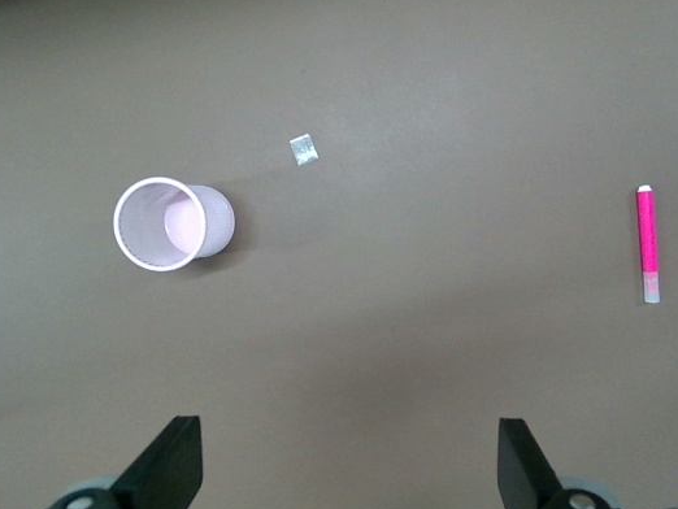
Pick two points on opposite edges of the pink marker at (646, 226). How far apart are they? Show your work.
True size ~ 13.2 cm
Opposite edges: (644, 186), (652, 302)
Size in pixels = sqrt((652 - 644)**2 + (302 - 186)**2) = 116 px
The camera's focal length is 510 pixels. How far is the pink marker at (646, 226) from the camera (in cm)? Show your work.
Depth = focal length * true size / size in pixels = 510 * 13.2 / 116 = 58.0 cm
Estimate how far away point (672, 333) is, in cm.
57.1
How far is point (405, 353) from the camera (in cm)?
58.0
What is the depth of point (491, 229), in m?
0.567
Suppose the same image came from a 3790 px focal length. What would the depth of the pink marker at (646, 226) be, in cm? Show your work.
Depth = focal length * true size / size in pixels = 3790 * 13.2 / 116 = 431.3 cm
